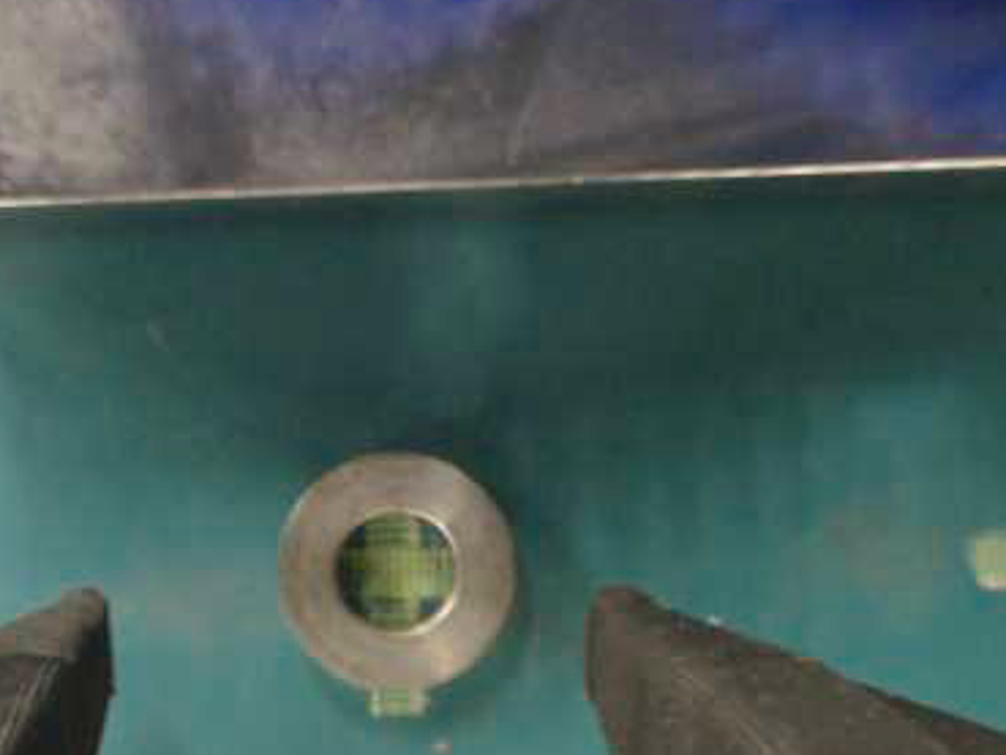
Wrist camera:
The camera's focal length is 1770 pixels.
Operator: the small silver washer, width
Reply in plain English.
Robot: The small silver washer: about 2.3 cm.
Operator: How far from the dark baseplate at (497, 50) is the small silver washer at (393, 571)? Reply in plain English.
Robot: Estimated: 5.2 cm.
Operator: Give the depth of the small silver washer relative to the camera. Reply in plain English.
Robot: Close to 17.8 cm.
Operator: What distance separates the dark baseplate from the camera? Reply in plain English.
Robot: Its depth is about 15.1 cm.
